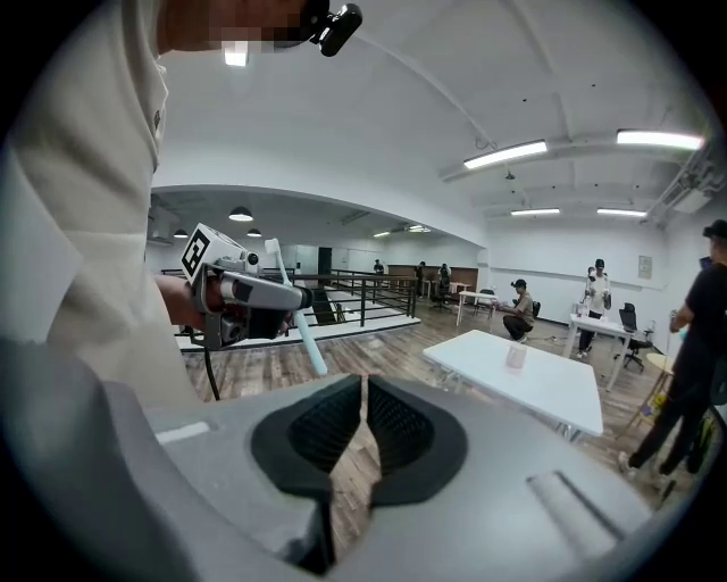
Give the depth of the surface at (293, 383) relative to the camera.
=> Approximately 1.50 m.
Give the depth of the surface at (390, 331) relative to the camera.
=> Approximately 3.11 m.
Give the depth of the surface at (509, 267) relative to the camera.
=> Approximately 4.64 m.
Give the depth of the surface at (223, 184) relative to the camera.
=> Approximately 1.60 m.
